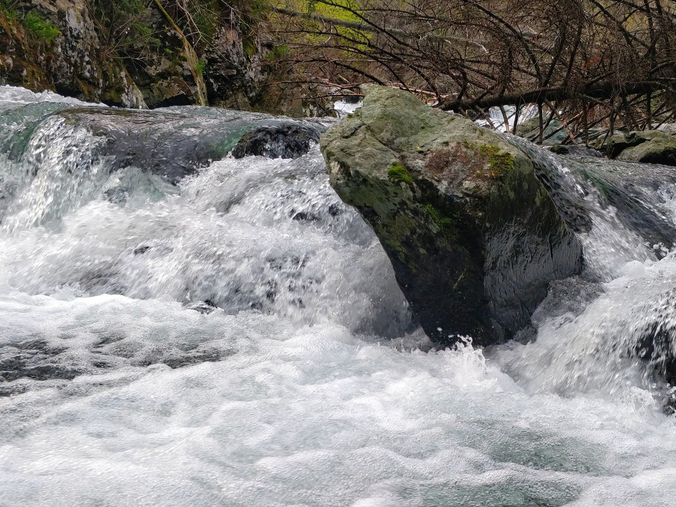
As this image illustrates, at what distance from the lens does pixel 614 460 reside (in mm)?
2070

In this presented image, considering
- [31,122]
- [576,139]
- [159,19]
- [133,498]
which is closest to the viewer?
[133,498]

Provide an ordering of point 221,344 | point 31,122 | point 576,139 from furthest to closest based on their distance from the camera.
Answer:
point 576,139, point 31,122, point 221,344

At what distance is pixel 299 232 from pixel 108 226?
117 cm

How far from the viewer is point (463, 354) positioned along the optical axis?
298 centimetres

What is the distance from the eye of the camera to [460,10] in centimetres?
627

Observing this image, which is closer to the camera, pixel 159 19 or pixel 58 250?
pixel 58 250

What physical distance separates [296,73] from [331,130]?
19.8 feet

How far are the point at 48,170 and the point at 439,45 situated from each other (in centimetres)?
372

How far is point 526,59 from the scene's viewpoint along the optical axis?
7008 millimetres

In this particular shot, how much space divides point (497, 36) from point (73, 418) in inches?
205

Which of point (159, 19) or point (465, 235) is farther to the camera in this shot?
point (159, 19)

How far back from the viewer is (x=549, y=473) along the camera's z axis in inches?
78.9

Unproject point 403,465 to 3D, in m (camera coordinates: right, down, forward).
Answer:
(0.18, 0.59, 2.04)

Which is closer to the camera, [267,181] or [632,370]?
[632,370]

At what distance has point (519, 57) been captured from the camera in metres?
7.05

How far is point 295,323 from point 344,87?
4473 mm

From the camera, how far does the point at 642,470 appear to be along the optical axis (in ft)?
6.58

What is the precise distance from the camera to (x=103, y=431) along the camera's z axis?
2231 millimetres

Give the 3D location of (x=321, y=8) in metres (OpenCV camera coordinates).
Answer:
(-0.23, -3.62, 11.12)

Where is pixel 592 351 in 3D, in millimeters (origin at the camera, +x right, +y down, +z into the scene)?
(971, 374, 2730)

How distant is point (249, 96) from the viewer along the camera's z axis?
34.1 feet

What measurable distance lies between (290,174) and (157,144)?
1153 millimetres
